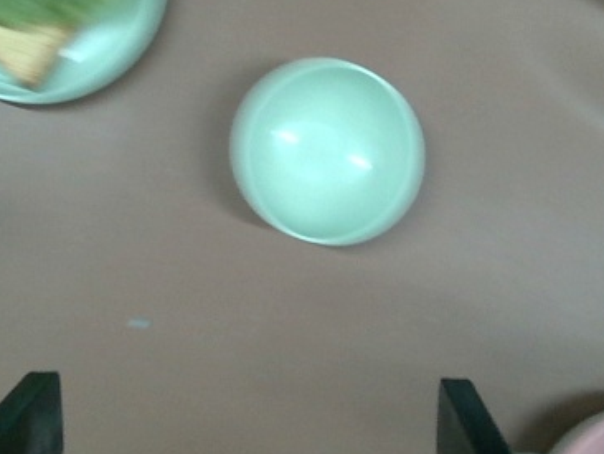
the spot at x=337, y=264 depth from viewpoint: 52.6 cm.
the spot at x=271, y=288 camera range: 52.1 cm.
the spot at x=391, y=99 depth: 47.0 cm.
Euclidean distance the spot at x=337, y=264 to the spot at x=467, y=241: 11.1 cm.
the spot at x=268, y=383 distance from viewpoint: 52.4 cm.
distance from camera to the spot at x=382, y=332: 53.3 cm.
